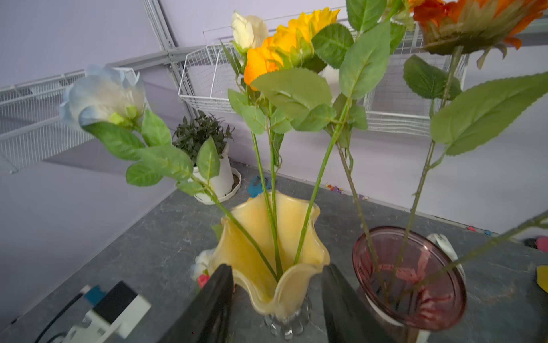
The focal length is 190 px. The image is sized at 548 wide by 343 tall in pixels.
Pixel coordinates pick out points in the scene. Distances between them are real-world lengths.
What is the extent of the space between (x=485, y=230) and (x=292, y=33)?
0.574 m

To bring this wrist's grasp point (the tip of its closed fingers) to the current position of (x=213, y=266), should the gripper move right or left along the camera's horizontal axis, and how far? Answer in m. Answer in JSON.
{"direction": "left", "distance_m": 0.071}

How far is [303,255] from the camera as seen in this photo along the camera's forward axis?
249mm

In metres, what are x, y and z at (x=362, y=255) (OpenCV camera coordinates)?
(0.102, 0.096, 0.225)

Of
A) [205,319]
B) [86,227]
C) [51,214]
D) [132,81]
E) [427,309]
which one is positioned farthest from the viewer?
[86,227]

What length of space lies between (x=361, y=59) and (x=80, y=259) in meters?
0.800

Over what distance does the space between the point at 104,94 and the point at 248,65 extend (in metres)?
0.162

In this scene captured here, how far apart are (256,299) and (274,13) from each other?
1.710 ft

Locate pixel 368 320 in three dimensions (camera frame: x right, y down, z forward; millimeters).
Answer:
(30, 46, 62)

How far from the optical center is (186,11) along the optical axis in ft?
1.835

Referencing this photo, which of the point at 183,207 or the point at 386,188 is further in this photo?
the point at 183,207

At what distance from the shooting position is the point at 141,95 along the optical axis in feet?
0.776

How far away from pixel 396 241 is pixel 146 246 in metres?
0.600

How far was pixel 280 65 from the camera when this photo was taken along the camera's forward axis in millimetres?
216

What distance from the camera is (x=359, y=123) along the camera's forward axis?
8.73 inches

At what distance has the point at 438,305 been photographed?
0.186 m

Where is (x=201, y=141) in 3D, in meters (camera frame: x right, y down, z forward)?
(-0.214, -0.068, 0.556)

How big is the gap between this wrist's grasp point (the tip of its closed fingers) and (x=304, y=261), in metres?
0.166

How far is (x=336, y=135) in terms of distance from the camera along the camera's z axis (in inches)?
7.81

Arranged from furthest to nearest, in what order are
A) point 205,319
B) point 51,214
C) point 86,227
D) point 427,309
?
point 86,227, point 51,214, point 427,309, point 205,319

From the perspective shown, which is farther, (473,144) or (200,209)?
(200,209)

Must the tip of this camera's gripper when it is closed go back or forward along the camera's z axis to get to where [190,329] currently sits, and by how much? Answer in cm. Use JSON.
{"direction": "back", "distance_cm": 3.7}

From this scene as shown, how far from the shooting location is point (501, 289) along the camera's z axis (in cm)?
35.2

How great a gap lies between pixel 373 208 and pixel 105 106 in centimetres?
58.0

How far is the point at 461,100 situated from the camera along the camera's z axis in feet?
0.587

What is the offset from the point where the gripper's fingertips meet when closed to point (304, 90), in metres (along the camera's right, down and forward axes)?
(0.029, -0.122, 0.097)
